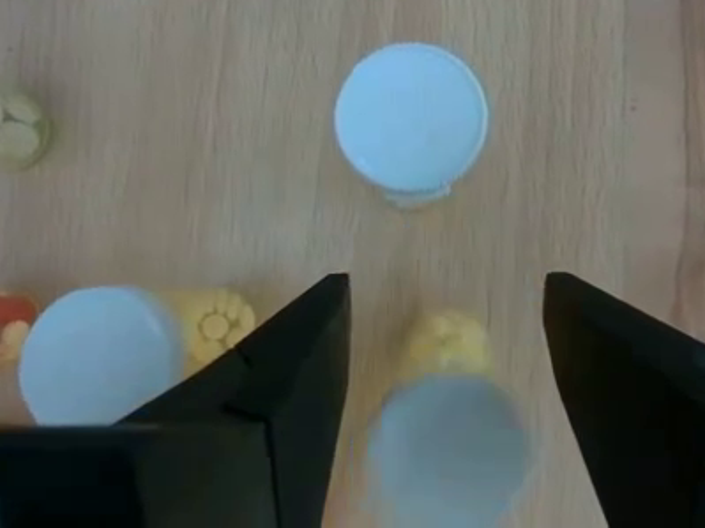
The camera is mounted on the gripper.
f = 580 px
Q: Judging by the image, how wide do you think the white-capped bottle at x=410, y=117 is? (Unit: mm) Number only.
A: 26
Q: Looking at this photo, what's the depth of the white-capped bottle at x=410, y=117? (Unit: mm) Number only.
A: 97
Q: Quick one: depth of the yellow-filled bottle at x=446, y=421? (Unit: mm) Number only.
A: 92
